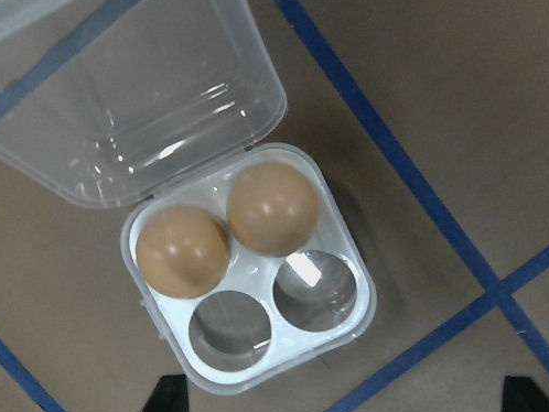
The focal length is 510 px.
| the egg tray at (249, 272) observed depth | 9.4 in. |
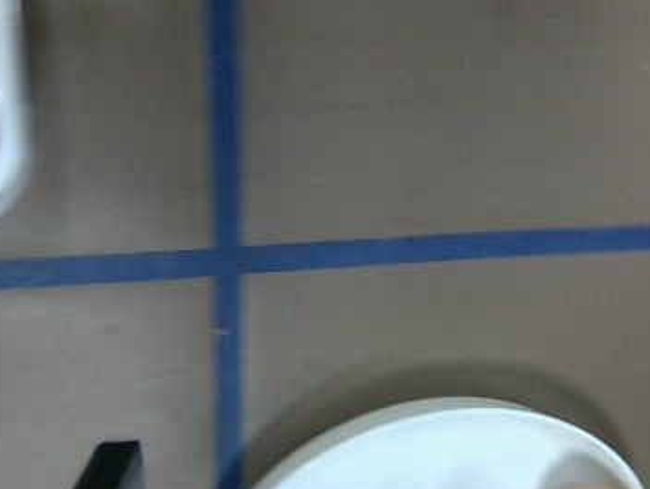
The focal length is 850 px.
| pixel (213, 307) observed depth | 10.9 in. |
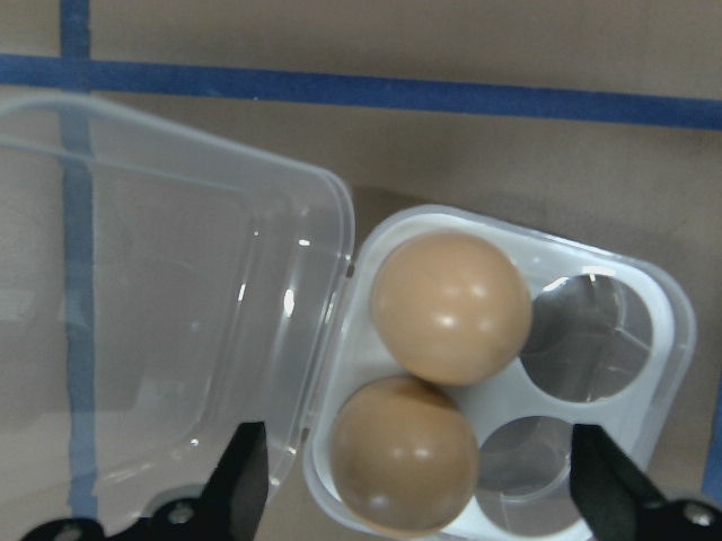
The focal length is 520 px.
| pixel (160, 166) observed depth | 7.1 in. |
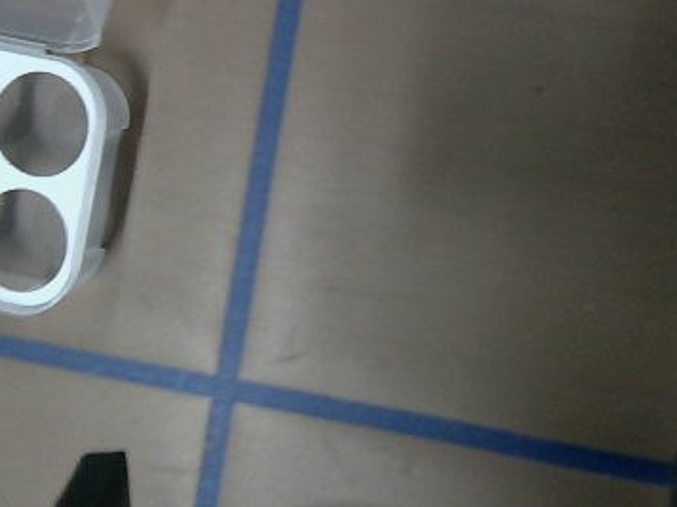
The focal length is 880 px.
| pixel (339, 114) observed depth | 13.6 in. |
